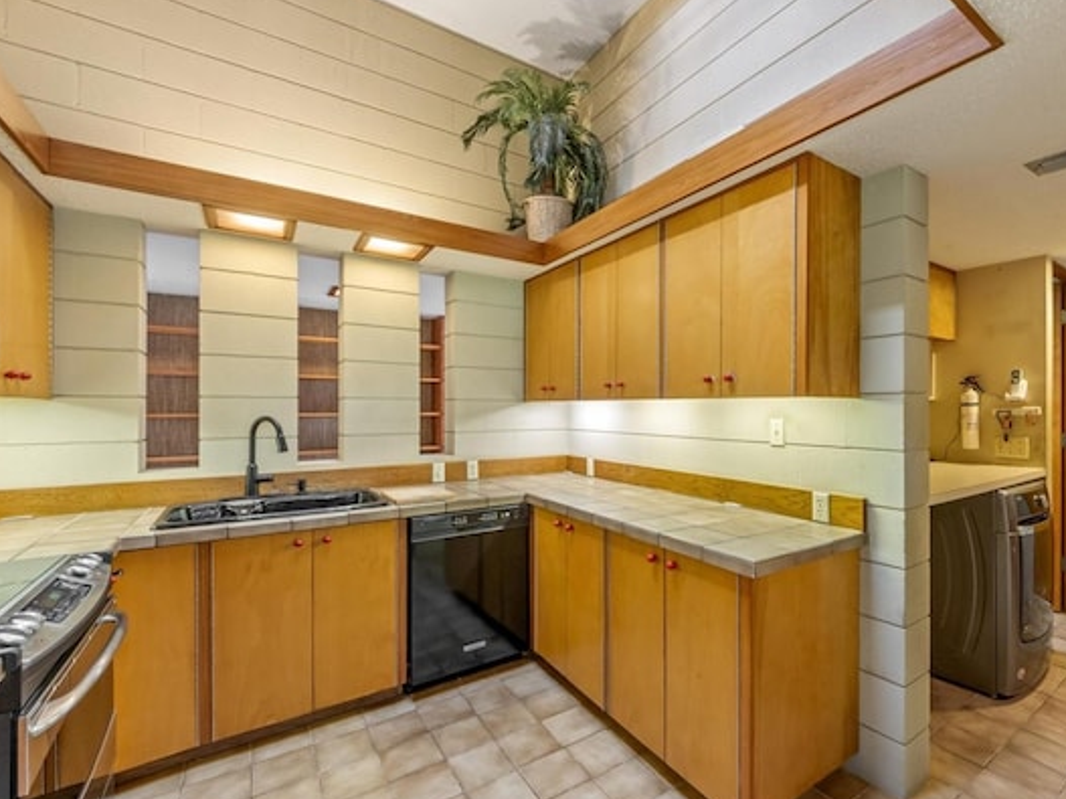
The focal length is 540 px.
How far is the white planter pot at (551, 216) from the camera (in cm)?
293.9
